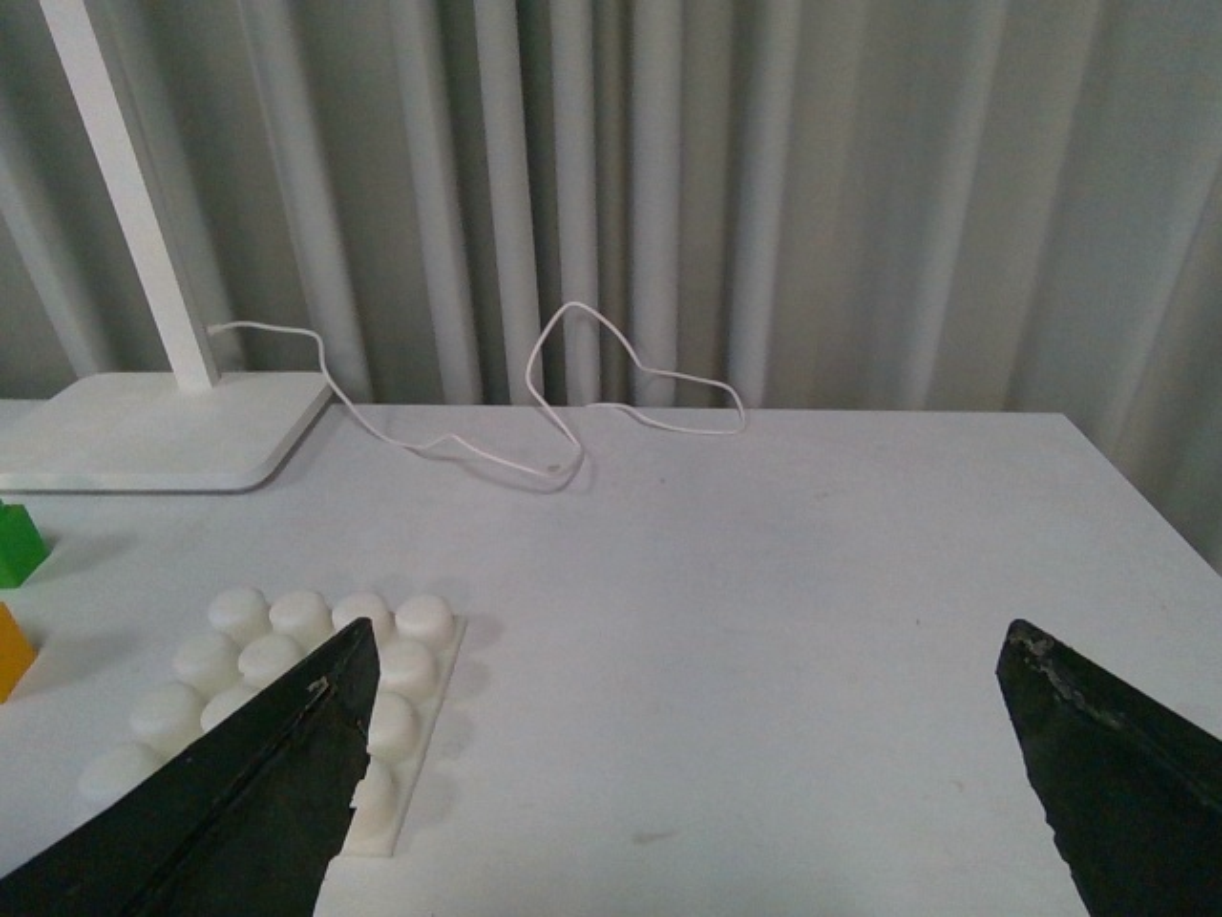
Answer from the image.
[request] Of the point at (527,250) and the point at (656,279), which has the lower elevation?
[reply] The point at (656,279).
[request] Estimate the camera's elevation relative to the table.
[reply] Roughly 269 millimeters.
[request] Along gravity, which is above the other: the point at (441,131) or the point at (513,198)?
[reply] The point at (441,131).
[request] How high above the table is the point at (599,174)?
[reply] Roughly 168 millimeters.
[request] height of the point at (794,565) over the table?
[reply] Roughly 0 millimeters.
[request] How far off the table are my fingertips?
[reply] Roughly 198 millimeters.
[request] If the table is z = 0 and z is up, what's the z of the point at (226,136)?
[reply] Roughly 194 millimeters.
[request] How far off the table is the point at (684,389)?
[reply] Roughly 0 millimeters.
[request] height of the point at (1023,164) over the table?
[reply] Roughly 173 millimeters.
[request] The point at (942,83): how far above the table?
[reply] Roughly 225 millimeters.
